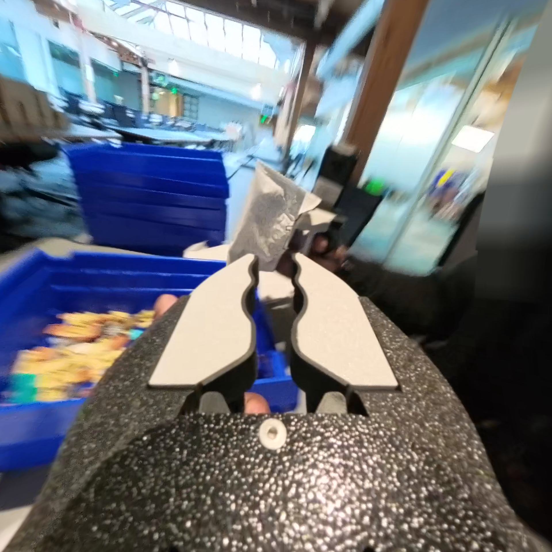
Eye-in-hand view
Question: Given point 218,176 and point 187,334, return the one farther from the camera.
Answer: point 218,176

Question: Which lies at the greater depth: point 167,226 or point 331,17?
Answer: point 331,17

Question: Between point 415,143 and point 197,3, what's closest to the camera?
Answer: point 415,143

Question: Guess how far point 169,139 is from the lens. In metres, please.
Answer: 3.62 m

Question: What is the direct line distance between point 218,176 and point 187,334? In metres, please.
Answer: 0.47 m

